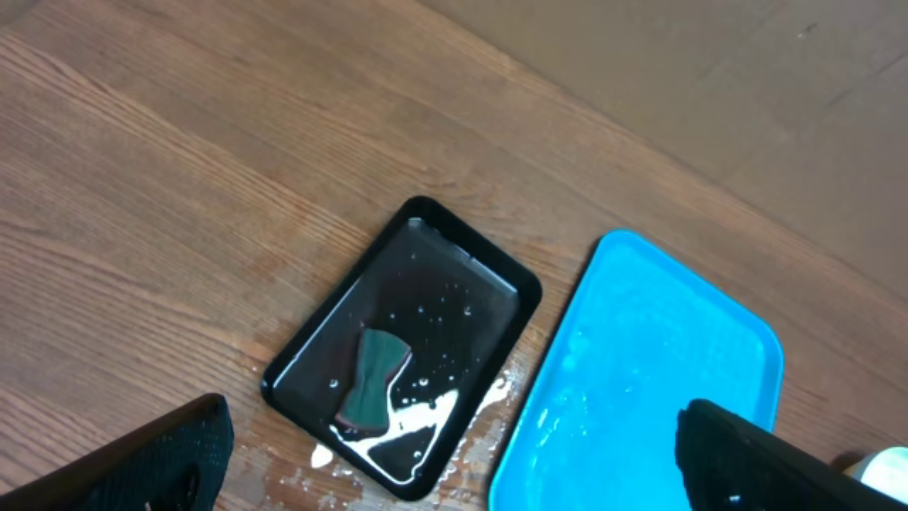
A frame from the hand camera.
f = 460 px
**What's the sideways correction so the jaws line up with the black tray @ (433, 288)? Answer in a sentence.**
The lateral move that lines the hand up with the black tray is 2.6 centimetres to the left.

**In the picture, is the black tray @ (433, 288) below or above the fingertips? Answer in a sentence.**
In the picture, the black tray @ (433, 288) is above the fingertips.

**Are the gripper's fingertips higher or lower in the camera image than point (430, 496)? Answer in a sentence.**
In the camera image, the gripper's fingertips appear higher than point (430, 496).

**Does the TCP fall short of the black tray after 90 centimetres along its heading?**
no

